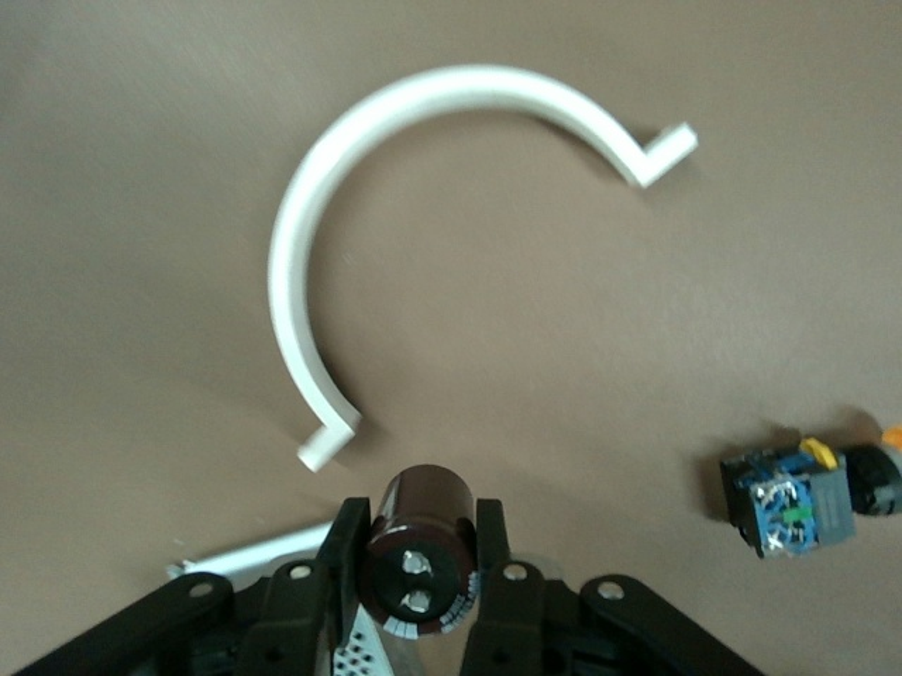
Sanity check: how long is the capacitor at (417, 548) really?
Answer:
It's 2 in long.
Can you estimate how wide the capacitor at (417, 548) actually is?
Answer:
Somewhere near 1 in.
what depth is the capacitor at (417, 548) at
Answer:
About 5 in.
